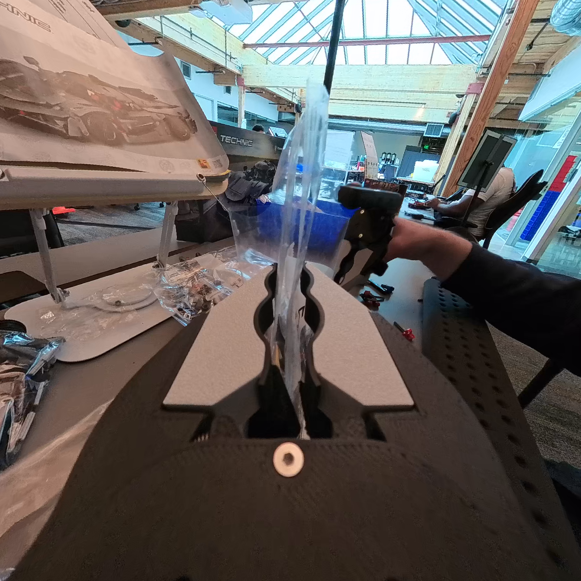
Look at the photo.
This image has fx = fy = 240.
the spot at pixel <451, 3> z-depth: 419 centimeters
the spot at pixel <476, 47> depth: 496 centimeters
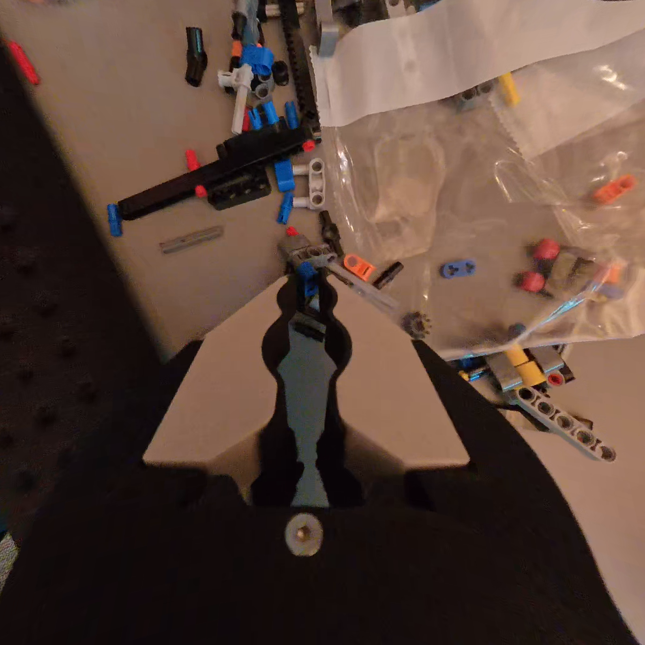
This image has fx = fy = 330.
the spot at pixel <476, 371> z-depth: 15 centimeters
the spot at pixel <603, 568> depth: 16 centimeters
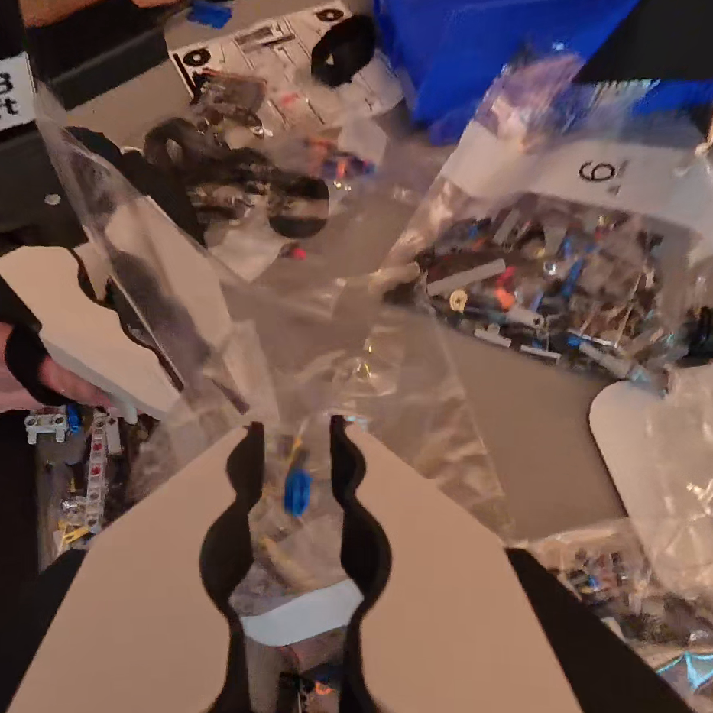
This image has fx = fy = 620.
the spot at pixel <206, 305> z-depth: 21 centimeters
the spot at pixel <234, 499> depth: 10 centimeters
